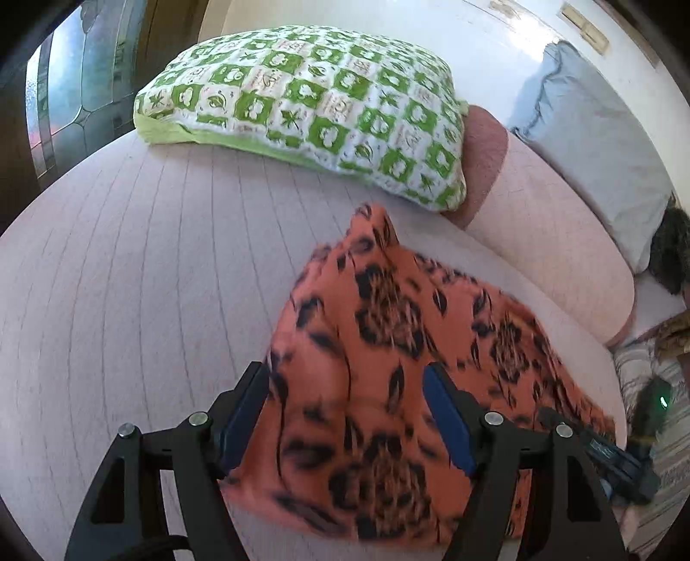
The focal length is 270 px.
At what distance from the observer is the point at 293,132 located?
295mm

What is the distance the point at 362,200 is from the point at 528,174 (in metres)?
0.386

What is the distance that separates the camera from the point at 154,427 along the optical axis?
13.5 centimetres

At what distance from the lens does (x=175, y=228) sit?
0.780 feet

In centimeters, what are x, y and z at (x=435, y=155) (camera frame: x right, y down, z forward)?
(13.1, -20.1, 32.6)

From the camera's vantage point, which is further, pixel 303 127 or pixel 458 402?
pixel 303 127

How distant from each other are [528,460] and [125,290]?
291mm

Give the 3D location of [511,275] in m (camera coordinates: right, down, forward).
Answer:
(0.331, -0.040, 0.449)

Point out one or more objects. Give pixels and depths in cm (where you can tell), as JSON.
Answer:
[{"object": "orange patterned cloth", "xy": [388, 345]}, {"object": "pale bed", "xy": [130, 281], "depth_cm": 18.7}]

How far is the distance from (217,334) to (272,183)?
228mm

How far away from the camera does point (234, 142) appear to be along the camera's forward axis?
30.1cm

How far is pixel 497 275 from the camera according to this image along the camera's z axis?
16.38 inches

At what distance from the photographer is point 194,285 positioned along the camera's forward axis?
0.212 meters

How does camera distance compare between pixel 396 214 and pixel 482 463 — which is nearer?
pixel 482 463

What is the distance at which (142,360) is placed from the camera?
0.519 feet

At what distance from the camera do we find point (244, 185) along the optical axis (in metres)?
0.310

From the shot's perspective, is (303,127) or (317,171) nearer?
(303,127)

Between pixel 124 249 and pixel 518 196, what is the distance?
647mm
